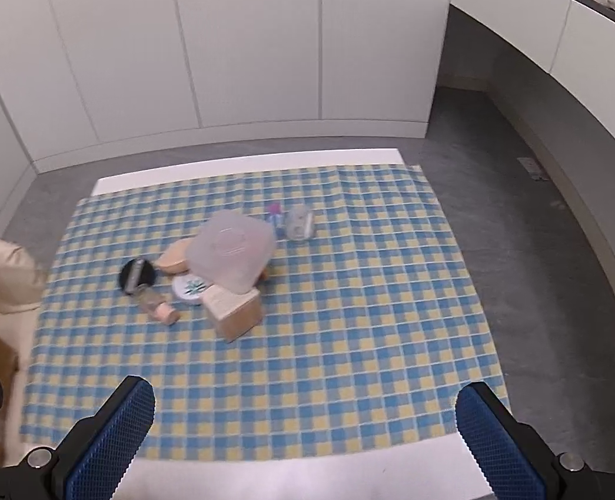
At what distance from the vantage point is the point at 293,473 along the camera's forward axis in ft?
0.972

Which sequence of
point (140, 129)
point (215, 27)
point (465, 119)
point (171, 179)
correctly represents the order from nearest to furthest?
point (171, 179), point (215, 27), point (140, 129), point (465, 119)

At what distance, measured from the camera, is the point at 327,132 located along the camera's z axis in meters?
1.400

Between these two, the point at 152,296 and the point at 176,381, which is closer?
the point at 176,381

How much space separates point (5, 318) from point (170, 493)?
1.418 ft

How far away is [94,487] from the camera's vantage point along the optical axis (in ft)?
0.198

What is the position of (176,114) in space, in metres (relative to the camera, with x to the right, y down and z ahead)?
(-0.502, -0.531, 1.278)

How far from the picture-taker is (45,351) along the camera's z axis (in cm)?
36.7

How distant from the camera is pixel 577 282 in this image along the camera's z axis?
0.959m

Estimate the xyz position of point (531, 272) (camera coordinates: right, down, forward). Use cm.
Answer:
(70.2, 5.9, 98.7)

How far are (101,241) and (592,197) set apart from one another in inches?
59.56

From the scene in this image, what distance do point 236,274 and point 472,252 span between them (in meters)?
0.895

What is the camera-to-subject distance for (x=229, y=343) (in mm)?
384

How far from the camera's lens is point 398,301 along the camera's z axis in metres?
0.415

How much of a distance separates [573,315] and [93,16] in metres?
1.842

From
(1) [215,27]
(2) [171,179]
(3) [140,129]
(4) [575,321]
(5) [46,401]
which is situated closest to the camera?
(5) [46,401]

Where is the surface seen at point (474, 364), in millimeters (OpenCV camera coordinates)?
(188, 124, 362)

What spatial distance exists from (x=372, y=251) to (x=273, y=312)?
150 millimetres

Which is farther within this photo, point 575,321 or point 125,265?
point 575,321

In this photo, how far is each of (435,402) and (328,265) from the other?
0.207m

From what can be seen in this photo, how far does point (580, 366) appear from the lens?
782 millimetres

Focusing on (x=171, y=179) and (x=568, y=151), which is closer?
(x=171, y=179)

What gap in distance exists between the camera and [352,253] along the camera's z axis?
18.17 inches
